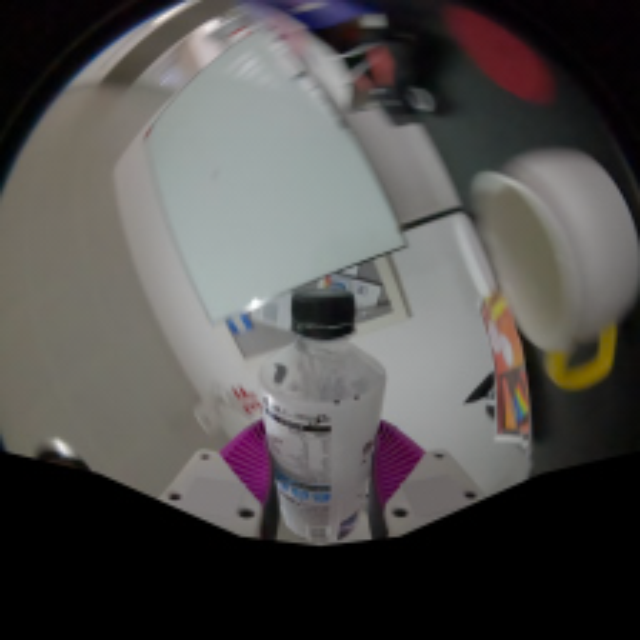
Measured in 3D, the distance from point (444, 190) to point (412, 181) is 14.7 cm.
The actual distance between point (390, 135) and point (461, 135) is close to 89.6 cm.
Between point (412, 181) and point (135, 230), the lens is nearest to point (412, 181).
Of point (450, 230) and point (384, 312), the one in front from the camera's view is point (450, 230).
Measured from the camera, the farther of point (444, 190) and point (461, 135) is point (444, 190).
The scene depth at point (390, 135) is 85.6 cm.
In the real scene, point (135, 230) and point (450, 230) are separated by 208.5 cm, point to point.
